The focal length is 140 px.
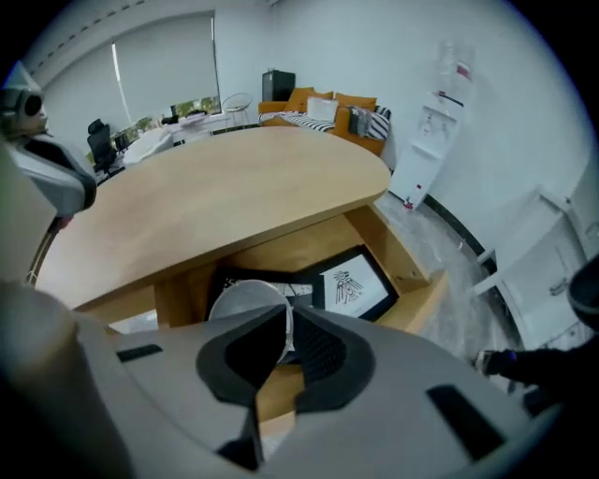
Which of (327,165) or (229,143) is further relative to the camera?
(229,143)

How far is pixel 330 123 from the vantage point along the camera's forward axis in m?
1.029

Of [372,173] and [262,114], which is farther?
[262,114]

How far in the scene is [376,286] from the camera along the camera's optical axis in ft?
0.665

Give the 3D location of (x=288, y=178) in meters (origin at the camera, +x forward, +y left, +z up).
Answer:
(0.187, 0.005, 0.085)

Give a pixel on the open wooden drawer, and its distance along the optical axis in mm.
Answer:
(417, 299), 147 mm

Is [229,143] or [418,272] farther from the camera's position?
[229,143]

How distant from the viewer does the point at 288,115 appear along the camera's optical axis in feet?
4.287

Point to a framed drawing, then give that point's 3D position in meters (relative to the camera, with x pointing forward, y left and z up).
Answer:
[352,281], at (0.207, -0.094, -0.065)

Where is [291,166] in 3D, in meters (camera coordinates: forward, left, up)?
(0.214, 0.001, 0.119)

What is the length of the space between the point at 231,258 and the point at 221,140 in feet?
1.125

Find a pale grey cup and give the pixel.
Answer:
(241, 305)

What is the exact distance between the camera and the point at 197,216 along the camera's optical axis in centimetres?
13.4

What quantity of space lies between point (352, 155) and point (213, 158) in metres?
0.290

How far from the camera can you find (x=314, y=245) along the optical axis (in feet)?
0.805

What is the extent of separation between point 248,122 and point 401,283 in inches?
125.75

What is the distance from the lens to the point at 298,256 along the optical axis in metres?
0.230

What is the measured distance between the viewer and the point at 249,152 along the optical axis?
256mm

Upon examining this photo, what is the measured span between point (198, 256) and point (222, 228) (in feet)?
0.109

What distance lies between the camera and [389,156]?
111.3 cm
